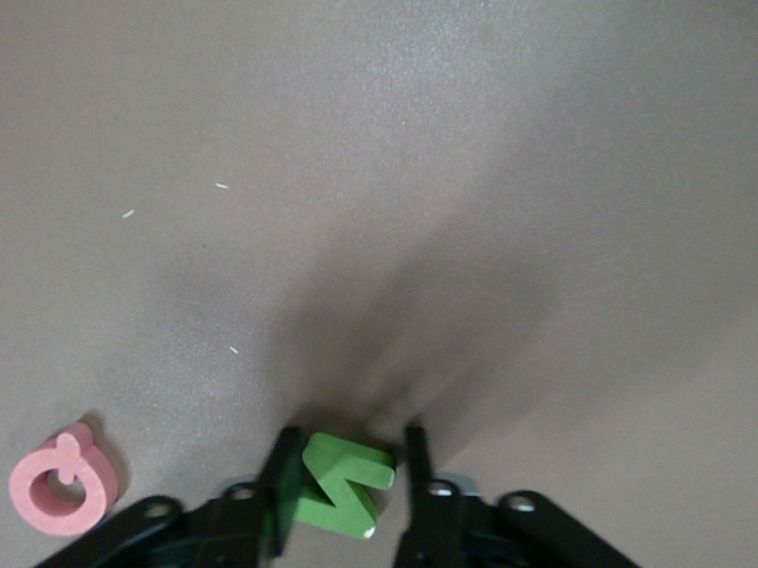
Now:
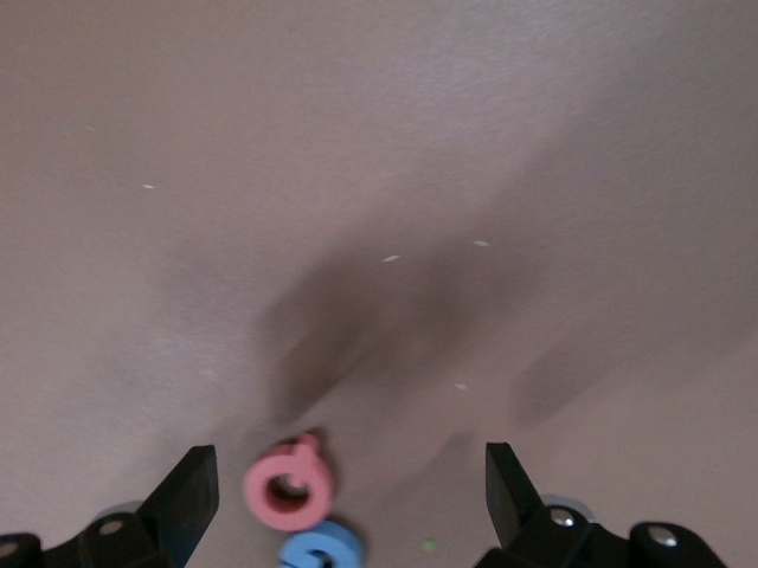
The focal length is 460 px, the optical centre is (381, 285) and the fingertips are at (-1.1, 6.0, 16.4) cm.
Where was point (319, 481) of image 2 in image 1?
[89, 474]
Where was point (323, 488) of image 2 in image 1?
[99, 482]
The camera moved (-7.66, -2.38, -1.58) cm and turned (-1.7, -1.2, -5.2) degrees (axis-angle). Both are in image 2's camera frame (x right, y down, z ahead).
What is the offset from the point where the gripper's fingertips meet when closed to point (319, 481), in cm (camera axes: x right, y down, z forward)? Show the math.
In image 1: (89, 474)
Lens distortion: small
Without the rotation = (89, 474) rotated by (1.7, 1.2, 5.2) degrees = (91, 430)
Parallax in x = 91 − 319 = -228 px
Pixels from centre = 91 − 381 = -290 px
Depth = (focal length × move right − pixels from centre × move ahead) ÷ parallax = (460 × (-7.66) − (-290) × (-1.58)) ÷ (-228) = (-3523.6 − 458.2) ÷ (-228) = -3981.8 ÷ (-228) = 17.5 cm
Right of the camera = (x − centre x) × depth ÷ focal length = (319 − 381) × 17.5 ÷ 460 = -2.4 cm
Down from the camera = (y − centre y) × depth ÷ focal length = (481 − 285) × 17.5 ÷ 460 = 7.5 cm
Offset = (right, down, depth) − fingertips = (-2.4, 7.5, 17.5) − (-1.1, 6.0, 16.4) = (-1.3, 1.5, 1.1) cm
If I closed now, would that point be between the fingertips? maybe
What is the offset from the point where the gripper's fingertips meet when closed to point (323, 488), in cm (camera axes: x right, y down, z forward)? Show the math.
In image 1: (99, 482)
Lens distortion: small
Without the rotation = (99, 482) rotated by (1.7, 1.2, 5.2) degrees = (100, 439)
Parallax in x = 100 − 323 = -223 px
Pixels from centre = 100 − 381 = -281 px
Depth = (focal length × move right − pixels from centre × move ahead) ÷ parallax = (460 × (-7.66) − (-281) × (-1.58)) ÷ (-223) = (-3523.6 − 443.98) ÷ (-223) = -3967.58 ÷ (-223) = 17.8 cm
Right of the camera = (x − centre x) × depth ÷ focal length = (323 − 381) × 17.8 ÷ 460 = -2.2 cm
Down from the camera = (y − centre y) × depth ÷ focal length = (488 − 285) × 17.8 ÷ 460 = 7.9 cm
Offset = (right, down, depth) − fingertips = (-2.2, 7.9, 17.8) − (-1.1, 6.0, 16.4) = (-1.1, 1.9, 1.4) cm
If I closed now, would that point be between the fingertips? no
